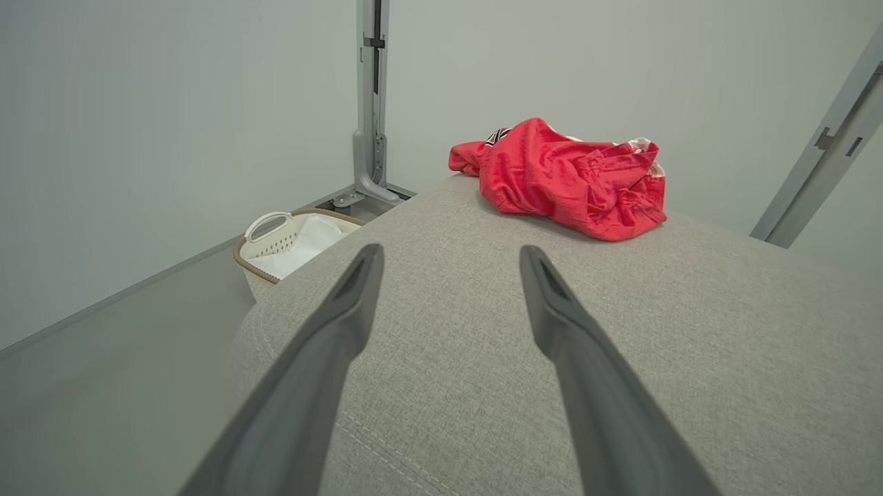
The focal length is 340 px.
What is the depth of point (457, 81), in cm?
86.7
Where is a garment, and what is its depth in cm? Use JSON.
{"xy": [566, 180], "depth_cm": 37.8}
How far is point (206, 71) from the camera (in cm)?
59.9
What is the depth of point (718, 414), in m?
0.219
